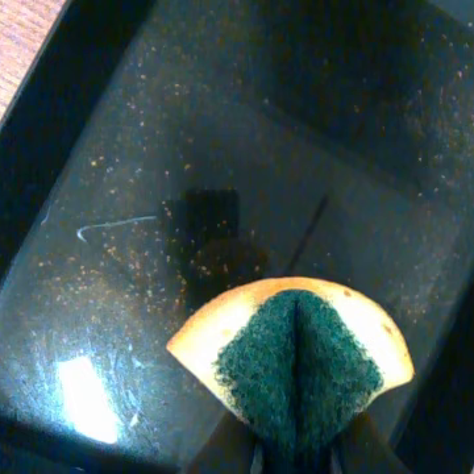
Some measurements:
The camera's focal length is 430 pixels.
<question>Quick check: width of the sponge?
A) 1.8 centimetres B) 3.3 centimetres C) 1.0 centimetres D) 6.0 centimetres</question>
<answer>B) 3.3 centimetres</answer>
